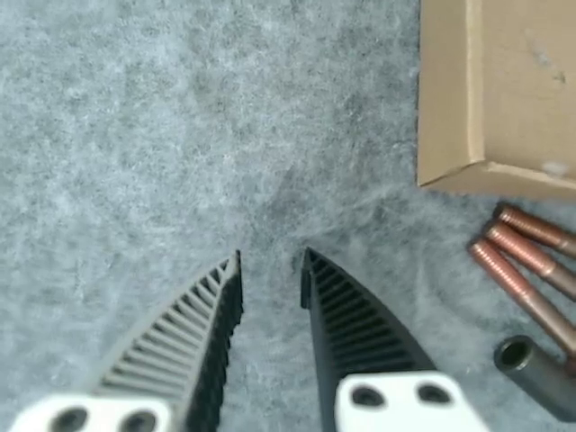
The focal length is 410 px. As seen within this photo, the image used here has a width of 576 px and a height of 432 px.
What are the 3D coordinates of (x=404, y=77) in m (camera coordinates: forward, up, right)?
(0.182, 0.062, 0.053)

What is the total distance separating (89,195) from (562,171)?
204mm

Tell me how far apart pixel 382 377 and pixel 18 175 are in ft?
0.519

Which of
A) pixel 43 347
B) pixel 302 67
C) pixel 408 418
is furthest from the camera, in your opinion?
pixel 302 67

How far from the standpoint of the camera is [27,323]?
0.157 m

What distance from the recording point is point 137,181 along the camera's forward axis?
166 millimetres

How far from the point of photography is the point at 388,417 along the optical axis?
7.1 cm

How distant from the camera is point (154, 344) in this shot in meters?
0.091

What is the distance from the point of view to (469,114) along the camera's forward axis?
5.29 inches

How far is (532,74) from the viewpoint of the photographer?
0.610 ft

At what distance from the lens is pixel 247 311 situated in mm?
165

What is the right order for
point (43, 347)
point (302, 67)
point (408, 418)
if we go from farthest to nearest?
point (302, 67) > point (43, 347) > point (408, 418)

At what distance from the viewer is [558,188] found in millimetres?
139

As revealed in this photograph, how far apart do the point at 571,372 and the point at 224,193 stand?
6.35 inches

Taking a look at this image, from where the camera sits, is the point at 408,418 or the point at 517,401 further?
the point at 517,401

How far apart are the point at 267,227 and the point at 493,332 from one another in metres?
0.106

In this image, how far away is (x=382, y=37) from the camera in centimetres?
18.3

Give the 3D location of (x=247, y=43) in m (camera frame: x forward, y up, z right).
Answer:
(0.177, 0.075, -0.017)

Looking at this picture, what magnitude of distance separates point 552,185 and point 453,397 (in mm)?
97

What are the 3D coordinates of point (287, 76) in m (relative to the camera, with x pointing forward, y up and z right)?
(0.177, 0.061, 0.000)

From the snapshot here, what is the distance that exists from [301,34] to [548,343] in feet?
0.563

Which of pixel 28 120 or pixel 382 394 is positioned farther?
pixel 28 120
